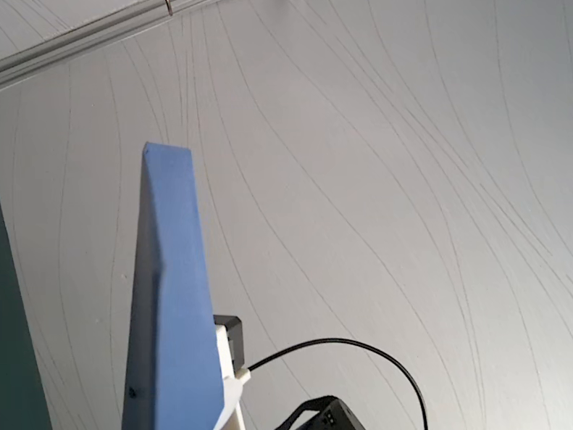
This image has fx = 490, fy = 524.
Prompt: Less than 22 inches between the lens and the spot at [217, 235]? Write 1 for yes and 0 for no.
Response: 0

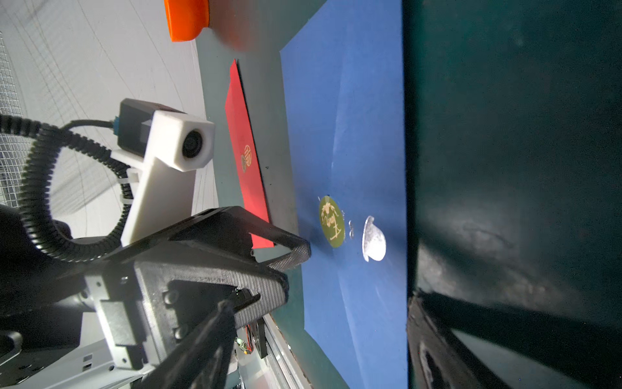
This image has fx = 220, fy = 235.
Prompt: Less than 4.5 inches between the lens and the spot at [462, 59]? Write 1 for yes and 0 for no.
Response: 1

